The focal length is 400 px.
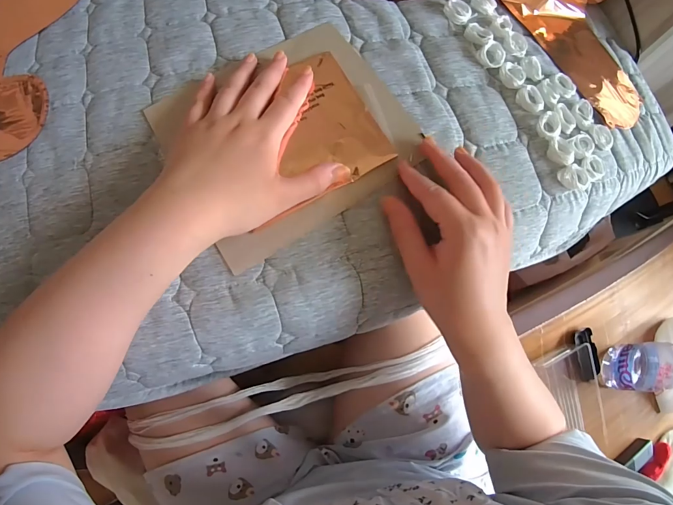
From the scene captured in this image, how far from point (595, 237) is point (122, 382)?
116.1cm

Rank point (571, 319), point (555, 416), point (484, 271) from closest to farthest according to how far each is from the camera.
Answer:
point (484, 271) → point (555, 416) → point (571, 319)

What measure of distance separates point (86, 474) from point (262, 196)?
591mm

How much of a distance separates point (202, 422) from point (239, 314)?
0.860 ft

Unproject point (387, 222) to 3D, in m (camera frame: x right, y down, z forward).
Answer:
(0.040, -0.023, 0.311)

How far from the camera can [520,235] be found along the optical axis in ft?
1.126

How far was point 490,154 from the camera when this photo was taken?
33.9 cm

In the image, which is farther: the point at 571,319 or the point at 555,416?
the point at 571,319

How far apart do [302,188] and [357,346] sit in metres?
0.376

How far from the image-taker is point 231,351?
11.86 inches

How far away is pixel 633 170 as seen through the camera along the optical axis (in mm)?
370

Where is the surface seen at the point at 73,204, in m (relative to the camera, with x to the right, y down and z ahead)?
(-0.215, -0.035, 0.275)

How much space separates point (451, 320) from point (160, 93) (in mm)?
304

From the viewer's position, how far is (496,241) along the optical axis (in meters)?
0.281

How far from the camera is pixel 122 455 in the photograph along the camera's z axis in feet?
1.624

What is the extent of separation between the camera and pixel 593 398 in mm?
661

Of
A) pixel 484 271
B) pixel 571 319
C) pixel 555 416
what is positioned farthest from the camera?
pixel 571 319

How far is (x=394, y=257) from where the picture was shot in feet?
1.024

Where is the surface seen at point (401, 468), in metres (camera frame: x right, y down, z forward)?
(0.082, 0.271, 0.445)

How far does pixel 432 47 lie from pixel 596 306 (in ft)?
2.184

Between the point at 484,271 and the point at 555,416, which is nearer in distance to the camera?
the point at 484,271

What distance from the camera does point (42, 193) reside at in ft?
0.883
